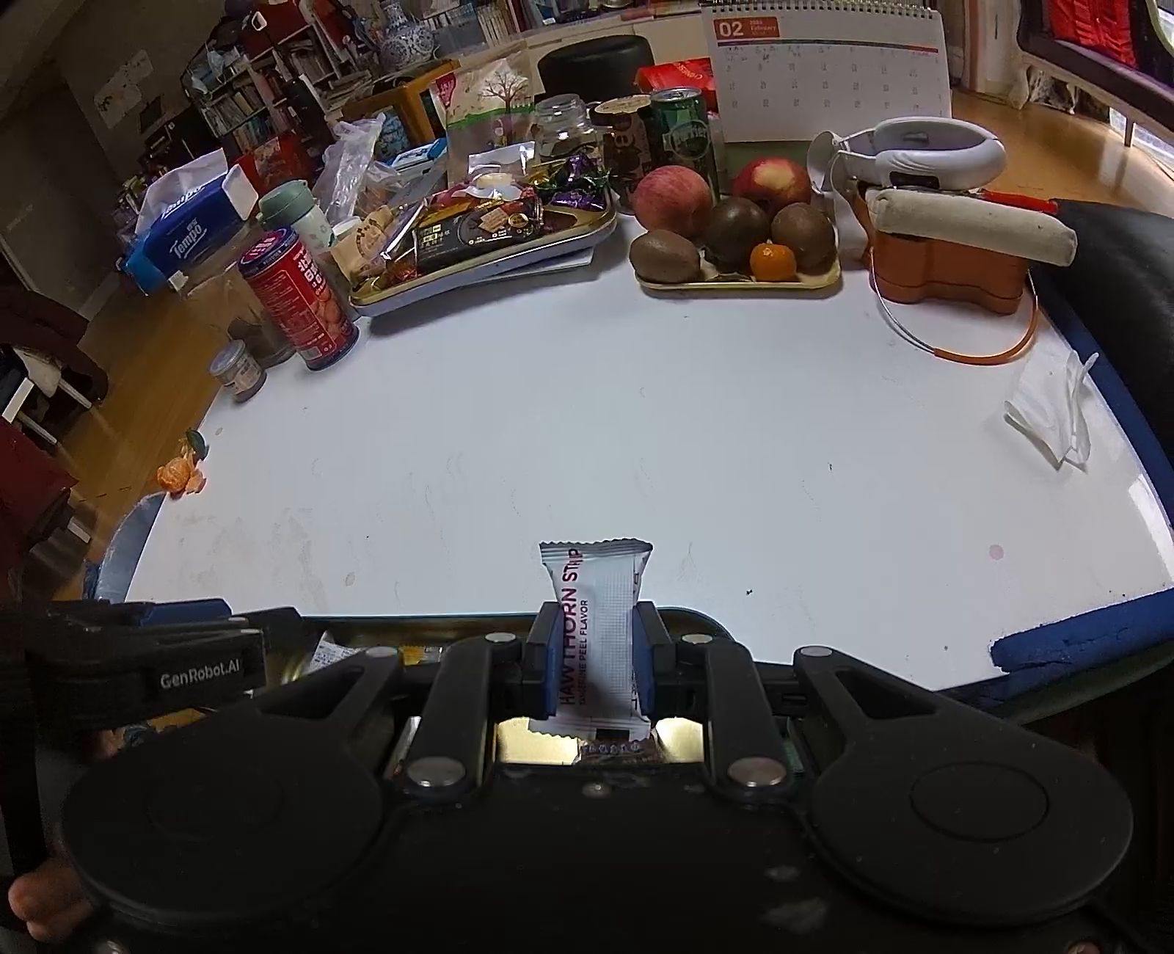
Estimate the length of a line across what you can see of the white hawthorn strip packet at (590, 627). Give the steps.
Actual size: about 5.5 cm
Edge pixels: (589, 740), (591, 542)
Size in the image = sqrt((591 - 589)^2 + (740 - 542)^2) = 198 px
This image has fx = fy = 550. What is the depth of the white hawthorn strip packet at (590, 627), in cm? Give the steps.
Distance = focal length * actual size / size in the image = 550 * 5.5 / 198 = 15.3 cm
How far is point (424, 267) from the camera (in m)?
0.505
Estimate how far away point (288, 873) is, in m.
0.035
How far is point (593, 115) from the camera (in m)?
0.502
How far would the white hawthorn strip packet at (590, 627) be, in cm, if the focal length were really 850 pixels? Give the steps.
Distance = focal length * actual size / size in the image = 850 * 5.5 / 198 = 23.6 cm
